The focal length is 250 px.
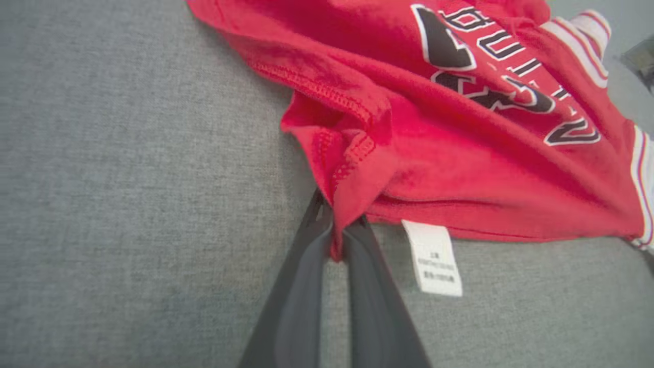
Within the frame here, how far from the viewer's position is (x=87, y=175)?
0.317 ft

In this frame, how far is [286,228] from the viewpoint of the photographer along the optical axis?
0.371 ft

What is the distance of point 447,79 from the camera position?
15.9 centimetres

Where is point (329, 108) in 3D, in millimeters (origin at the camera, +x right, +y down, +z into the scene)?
(1, -37, 137)

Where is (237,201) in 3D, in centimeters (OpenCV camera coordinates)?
(-4.0, 1.2, 11.1)

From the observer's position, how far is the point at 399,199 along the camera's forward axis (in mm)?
134

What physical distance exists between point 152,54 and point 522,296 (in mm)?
246

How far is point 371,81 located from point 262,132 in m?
0.065

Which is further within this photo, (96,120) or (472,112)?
(472,112)

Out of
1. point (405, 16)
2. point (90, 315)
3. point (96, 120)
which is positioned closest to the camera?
point (90, 315)

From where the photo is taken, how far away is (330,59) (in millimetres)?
130

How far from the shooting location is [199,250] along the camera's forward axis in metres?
0.100

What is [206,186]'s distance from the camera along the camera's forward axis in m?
0.109

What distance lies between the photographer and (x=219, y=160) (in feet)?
0.376

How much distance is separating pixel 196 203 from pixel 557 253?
221mm

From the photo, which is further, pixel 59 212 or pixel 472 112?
pixel 472 112

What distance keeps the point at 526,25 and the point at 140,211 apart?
34.2 cm

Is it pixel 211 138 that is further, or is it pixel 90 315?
pixel 211 138

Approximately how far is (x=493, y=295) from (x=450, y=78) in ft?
0.433

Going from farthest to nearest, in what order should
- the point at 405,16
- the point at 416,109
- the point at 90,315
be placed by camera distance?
the point at 416,109, the point at 405,16, the point at 90,315

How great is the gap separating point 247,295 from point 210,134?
7.5 cm

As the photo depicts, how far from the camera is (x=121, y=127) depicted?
10.7 cm

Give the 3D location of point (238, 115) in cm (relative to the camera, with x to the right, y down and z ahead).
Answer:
(-4.5, -3.0, 12.6)
